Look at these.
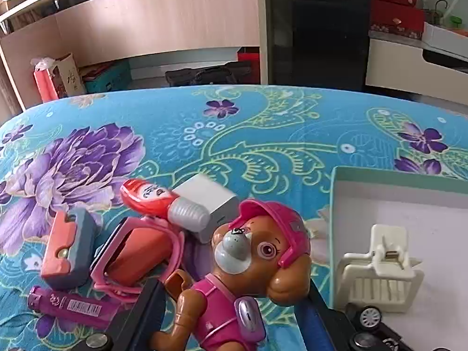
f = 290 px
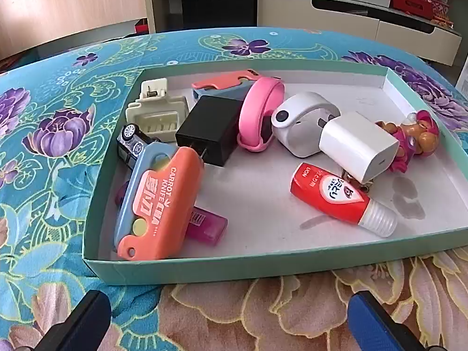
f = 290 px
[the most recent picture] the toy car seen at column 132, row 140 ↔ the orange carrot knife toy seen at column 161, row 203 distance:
3in
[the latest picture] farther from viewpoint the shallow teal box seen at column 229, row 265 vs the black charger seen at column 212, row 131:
the black charger
